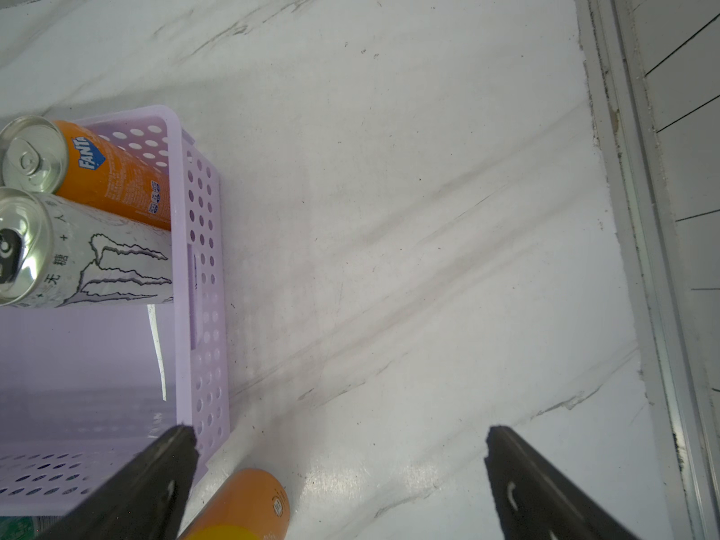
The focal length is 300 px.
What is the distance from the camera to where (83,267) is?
0.495ft

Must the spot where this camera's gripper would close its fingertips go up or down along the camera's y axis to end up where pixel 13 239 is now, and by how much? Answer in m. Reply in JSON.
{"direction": "up", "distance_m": 0.065}

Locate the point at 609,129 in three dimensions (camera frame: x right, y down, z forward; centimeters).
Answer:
(21.4, -11.2, 27.4)

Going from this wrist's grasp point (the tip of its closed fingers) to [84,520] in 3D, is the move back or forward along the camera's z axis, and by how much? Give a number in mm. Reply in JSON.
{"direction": "back", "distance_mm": 38}

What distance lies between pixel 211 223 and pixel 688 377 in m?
0.413

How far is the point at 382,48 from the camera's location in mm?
288

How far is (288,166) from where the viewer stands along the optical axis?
28.2 cm

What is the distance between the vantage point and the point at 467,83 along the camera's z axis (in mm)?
281

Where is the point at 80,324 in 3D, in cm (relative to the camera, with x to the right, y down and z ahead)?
(-27.7, 5.0, 28.1)

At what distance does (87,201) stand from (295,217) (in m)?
0.149

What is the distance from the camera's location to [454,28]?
0.286m

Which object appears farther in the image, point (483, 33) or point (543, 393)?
point (483, 33)

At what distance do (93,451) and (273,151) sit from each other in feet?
1.002

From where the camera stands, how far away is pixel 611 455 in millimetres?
248

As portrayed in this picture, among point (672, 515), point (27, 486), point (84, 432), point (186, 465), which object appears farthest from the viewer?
point (84, 432)

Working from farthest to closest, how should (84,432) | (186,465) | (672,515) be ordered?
1. (84,432)
2. (672,515)
3. (186,465)

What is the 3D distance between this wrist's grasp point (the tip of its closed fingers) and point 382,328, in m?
0.171

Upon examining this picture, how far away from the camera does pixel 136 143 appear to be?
0.236m

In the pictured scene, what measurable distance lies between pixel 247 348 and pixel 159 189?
14.7cm

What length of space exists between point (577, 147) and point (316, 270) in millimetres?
247

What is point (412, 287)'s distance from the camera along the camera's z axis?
266 mm

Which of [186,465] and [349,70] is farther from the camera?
[349,70]

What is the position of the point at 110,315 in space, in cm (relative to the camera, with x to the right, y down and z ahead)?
(-24.4, 4.2, 28.0)

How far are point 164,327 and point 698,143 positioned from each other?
49.1cm

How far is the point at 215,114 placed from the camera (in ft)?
0.960

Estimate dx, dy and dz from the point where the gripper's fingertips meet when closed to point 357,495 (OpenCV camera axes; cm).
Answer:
(0.2, 12.6, 15.9)

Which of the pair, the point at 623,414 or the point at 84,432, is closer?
the point at 623,414
